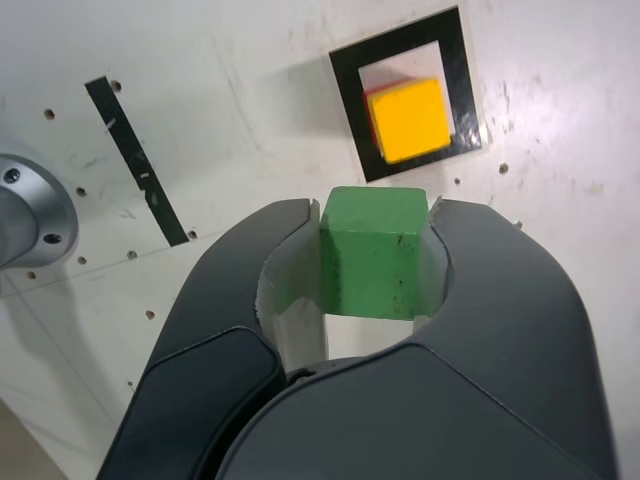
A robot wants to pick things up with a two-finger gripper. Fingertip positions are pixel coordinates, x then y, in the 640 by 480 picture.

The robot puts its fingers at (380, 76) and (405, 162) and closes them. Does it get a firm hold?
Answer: Yes

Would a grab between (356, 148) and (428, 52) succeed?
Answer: Yes

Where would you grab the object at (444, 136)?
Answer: [[360, 132], [449, 102]]

